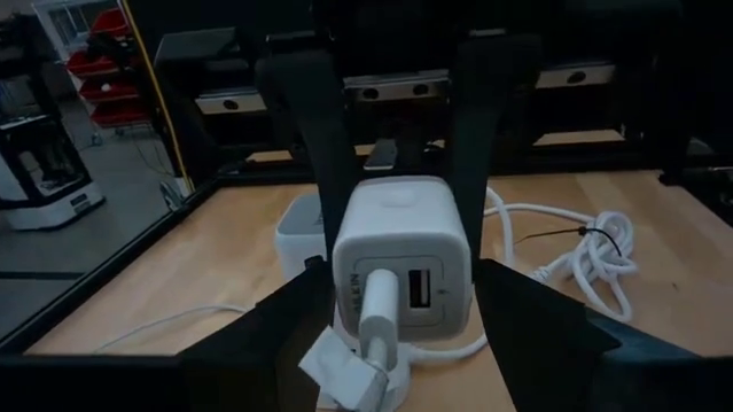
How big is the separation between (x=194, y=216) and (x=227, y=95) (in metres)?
0.502

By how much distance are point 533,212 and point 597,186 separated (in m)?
0.116

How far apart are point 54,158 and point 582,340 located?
342.2 cm

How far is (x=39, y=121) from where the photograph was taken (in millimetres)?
2497

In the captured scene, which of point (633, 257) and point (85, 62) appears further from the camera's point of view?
point (85, 62)

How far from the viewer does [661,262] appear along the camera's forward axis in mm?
365

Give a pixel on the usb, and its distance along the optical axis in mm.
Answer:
(376, 312), 82 mm

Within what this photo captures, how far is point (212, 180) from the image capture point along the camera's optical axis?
2.249 ft

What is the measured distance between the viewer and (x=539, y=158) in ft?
1.906

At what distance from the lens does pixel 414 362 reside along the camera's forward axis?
301mm

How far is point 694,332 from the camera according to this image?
29.1 centimetres

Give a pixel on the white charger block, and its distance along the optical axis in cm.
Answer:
(403, 263), 9.4 cm

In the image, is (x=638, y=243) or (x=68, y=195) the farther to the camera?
(x=68, y=195)

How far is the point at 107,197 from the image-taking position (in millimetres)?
2947

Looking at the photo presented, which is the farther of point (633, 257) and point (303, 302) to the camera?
point (633, 257)

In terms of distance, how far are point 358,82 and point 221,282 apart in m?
0.354

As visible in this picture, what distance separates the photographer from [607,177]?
0.532 meters

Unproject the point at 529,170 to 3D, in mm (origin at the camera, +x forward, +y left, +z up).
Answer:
(574, -253, 55)

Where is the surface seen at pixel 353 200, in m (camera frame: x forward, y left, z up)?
(0.114, 0.004, 0.002)
